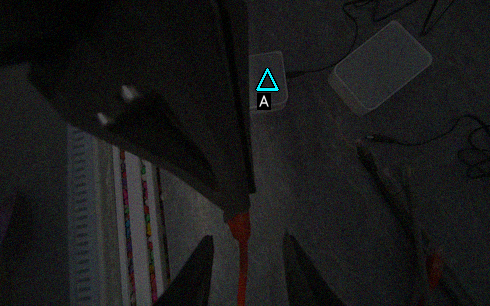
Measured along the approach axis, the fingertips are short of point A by 17.5 cm.
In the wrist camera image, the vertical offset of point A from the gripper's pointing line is 6.0 cm up.
